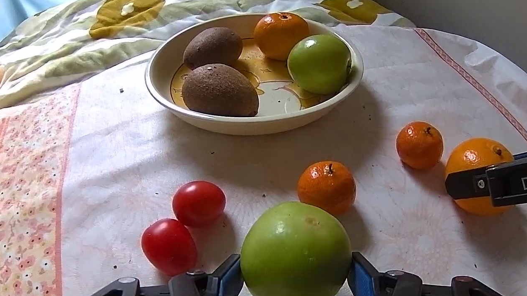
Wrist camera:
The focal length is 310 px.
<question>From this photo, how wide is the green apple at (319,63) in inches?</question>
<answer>around 2 inches</answer>
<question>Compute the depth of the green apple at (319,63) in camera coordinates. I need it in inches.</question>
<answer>around 9 inches</answer>
